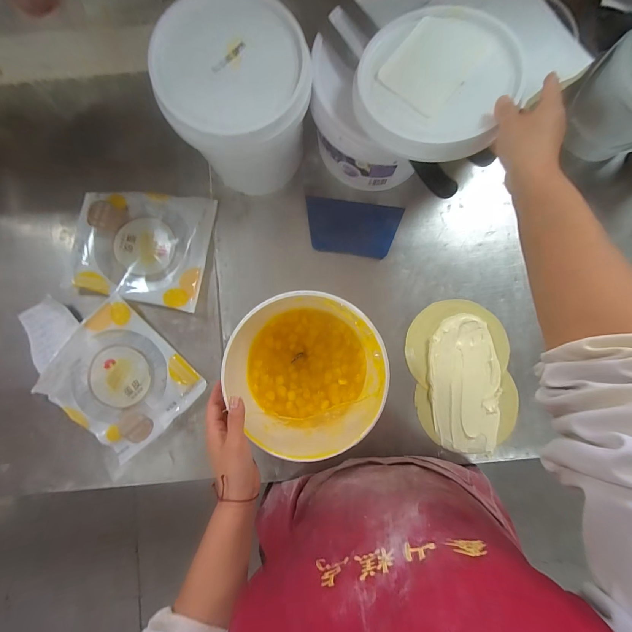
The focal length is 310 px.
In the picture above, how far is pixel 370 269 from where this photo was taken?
0.562 meters

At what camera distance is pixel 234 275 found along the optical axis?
21.97 inches

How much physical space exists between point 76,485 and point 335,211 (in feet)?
2.150

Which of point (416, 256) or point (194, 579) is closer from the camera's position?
point (194, 579)

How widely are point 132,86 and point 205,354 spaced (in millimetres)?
492

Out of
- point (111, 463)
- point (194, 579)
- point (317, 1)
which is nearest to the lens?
point (194, 579)

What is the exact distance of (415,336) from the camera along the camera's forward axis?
21.54 inches

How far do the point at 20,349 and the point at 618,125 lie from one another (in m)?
1.034

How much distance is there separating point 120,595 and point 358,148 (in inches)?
63.80

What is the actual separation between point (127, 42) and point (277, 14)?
0.961 feet

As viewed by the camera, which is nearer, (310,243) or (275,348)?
(275,348)

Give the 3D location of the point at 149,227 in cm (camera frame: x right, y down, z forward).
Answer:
(-29.9, -15.8, 54.8)

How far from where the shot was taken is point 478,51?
1.218 ft

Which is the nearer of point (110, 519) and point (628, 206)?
point (628, 206)

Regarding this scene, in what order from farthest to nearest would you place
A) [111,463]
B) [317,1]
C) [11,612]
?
[11,612], [111,463], [317,1]

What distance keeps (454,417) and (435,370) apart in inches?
3.51

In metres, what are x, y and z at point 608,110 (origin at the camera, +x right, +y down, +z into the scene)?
(0.448, -0.315, 0.467)

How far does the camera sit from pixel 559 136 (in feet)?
1.008

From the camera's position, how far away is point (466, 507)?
1.112ft

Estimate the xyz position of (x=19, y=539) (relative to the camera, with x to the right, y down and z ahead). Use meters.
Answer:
(-0.975, 0.735, 1.002)

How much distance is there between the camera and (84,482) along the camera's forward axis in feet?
1.705

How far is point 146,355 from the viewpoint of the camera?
534 millimetres

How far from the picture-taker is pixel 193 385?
0.540 meters
